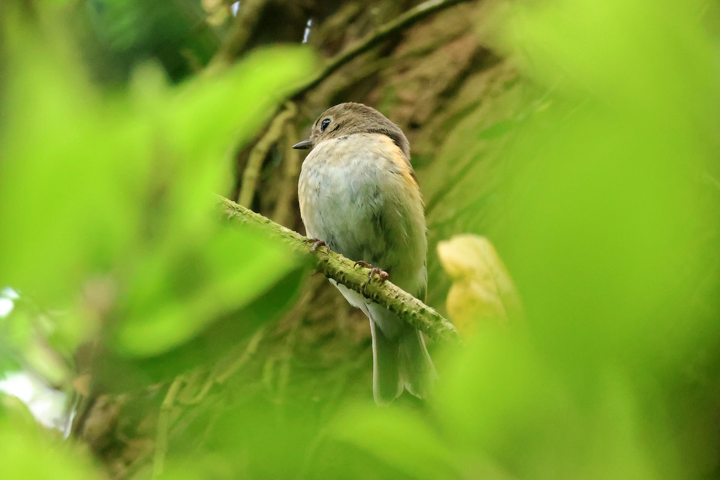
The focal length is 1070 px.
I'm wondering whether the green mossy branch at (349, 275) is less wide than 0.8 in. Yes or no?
yes

